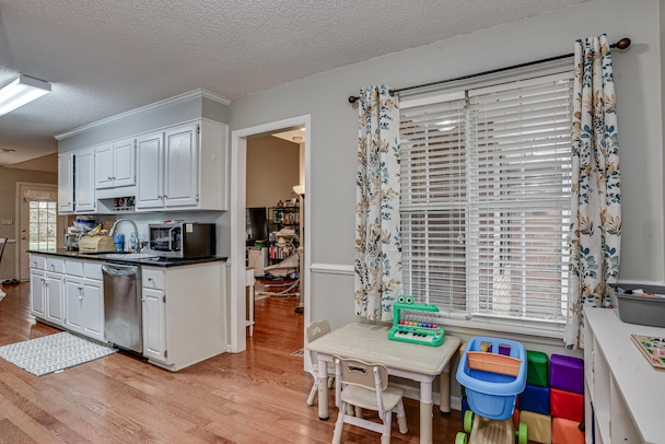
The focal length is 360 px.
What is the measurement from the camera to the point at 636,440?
1062 mm

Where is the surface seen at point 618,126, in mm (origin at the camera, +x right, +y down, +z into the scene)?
(1580, -528, 2046)

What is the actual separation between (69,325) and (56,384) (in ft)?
4.82

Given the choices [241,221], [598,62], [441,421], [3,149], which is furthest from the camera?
[3,149]

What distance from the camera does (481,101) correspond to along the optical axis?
96.0 inches

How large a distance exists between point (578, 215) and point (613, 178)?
0.82ft

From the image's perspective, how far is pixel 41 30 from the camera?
2335 millimetres

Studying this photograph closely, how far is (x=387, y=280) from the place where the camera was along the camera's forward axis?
8.52 feet

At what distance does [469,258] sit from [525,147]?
2.57ft

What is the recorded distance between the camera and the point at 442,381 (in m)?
2.44

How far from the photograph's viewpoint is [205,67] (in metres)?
2.94

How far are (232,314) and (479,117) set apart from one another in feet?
9.22

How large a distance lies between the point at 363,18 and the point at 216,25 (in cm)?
94

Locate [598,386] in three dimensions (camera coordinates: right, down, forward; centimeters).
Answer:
(110, 68, 153)

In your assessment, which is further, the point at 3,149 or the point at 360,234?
the point at 3,149

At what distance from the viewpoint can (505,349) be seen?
7.66 feet

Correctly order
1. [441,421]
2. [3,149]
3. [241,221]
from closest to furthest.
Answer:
[441,421], [241,221], [3,149]

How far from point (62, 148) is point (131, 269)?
2910 mm

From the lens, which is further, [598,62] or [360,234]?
[360,234]

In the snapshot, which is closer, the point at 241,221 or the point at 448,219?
the point at 448,219

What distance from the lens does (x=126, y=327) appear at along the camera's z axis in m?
3.44

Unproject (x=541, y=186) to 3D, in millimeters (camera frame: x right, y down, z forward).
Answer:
(1269, -215, 2235)

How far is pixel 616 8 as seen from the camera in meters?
2.06
